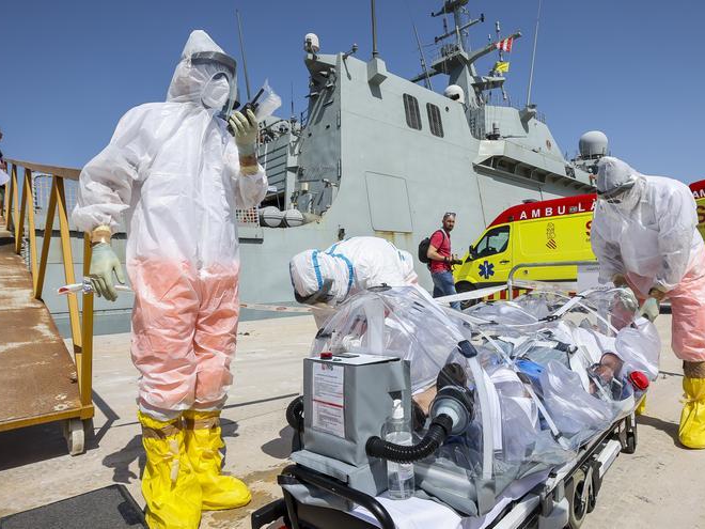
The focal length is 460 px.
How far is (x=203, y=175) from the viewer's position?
2146 mm

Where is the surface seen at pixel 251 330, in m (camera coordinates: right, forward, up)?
(-1.84, 8.59, -1.21)

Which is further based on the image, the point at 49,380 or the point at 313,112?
the point at 313,112

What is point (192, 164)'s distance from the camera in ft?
6.86

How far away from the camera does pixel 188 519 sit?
1.88 m

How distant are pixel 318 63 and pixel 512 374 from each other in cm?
1168

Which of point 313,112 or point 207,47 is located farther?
point 313,112

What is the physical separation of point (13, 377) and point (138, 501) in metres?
1.20

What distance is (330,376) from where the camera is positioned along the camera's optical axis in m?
1.42

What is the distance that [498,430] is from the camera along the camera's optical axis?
1427 millimetres

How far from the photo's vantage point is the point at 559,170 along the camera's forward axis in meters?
18.2

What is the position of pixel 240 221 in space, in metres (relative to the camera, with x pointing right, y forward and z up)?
(-2.40, 10.14, 0.93)

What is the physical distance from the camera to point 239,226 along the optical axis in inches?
387

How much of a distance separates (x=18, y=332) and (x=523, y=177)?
53.8 ft

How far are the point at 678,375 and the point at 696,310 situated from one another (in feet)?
6.71

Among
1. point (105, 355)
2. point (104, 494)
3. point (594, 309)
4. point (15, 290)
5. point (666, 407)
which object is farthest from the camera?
point (105, 355)

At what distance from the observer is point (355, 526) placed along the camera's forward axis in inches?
50.9

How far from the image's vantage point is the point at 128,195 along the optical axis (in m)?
2.10

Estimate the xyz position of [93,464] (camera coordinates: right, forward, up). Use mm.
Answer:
(-1444, 2663, -1117)

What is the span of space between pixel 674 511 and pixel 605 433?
406 millimetres

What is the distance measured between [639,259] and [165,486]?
3.00m

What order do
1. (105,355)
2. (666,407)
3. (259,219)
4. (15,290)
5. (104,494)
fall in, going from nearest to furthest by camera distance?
(104,494), (666,407), (15,290), (105,355), (259,219)

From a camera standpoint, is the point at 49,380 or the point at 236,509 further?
the point at 49,380
